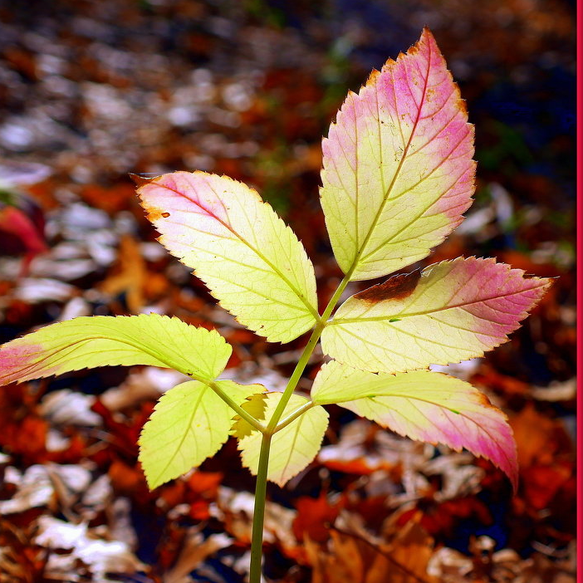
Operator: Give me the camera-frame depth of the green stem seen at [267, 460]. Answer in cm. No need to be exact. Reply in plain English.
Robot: The green stem seen at [267, 460] appears at a camera distance of 20 cm.
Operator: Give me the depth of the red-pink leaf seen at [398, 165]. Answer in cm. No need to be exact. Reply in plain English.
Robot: The red-pink leaf seen at [398, 165] appears at a camera distance of 19 cm.
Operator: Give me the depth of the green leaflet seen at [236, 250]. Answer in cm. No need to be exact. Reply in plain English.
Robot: The green leaflet seen at [236, 250] appears at a camera distance of 20 cm.
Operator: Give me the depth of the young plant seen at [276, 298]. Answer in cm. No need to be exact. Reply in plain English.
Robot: The young plant seen at [276, 298] appears at a camera distance of 20 cm.
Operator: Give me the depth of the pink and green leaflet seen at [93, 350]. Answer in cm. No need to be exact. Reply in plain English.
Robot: The pink and green leaflet seen at [93, 350] appears at a camera distance of 19 cm.
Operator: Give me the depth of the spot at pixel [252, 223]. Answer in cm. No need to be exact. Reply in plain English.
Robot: The spot at pixel [252, 223] appears at a camera distance of 20 cm.
